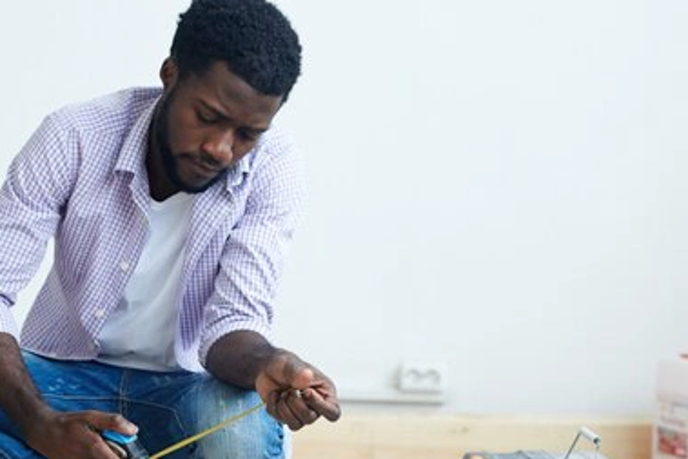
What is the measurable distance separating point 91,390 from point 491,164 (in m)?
1.56

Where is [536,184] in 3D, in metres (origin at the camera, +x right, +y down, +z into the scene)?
(0.49, -0.11, 3.71)

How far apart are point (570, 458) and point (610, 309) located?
3.97ft

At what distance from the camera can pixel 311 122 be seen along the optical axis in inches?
143

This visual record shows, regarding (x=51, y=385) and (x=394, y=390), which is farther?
(x=394, y=390)

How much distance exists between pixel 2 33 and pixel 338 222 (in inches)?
36.9

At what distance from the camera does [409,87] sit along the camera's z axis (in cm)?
367

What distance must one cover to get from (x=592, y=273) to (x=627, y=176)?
10.2 inches

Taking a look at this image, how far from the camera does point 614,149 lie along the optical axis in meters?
3.73

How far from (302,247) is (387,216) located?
228mm

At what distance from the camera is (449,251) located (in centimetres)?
369

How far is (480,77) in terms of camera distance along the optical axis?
3.68m

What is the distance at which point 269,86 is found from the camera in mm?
2228

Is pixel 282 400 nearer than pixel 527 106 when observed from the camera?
Yes

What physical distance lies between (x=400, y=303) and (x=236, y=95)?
1546mm

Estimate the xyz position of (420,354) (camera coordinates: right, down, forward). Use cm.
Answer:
(19, 32, 369)

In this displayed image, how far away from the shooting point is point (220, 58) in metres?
2.24

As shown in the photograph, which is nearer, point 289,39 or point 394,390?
point 289,39

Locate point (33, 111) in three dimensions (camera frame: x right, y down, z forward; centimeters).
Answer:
(-76, -29, 361)

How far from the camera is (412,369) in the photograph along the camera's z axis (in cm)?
367

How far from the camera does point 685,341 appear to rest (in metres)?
3.74
